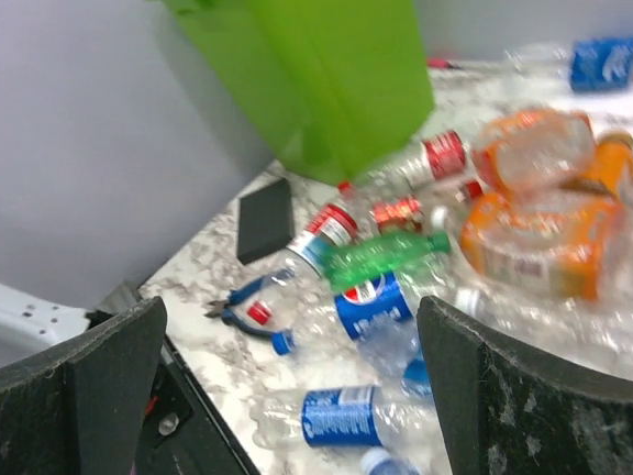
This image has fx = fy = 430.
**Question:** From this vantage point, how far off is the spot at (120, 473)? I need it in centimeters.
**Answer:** 11.0 centimeters.

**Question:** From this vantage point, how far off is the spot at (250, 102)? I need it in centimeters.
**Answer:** 70.6 centimeters.

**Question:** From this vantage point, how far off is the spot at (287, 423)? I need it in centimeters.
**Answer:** 44.7 centimeters.

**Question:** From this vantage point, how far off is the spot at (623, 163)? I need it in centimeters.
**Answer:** 46.8 centimeters.

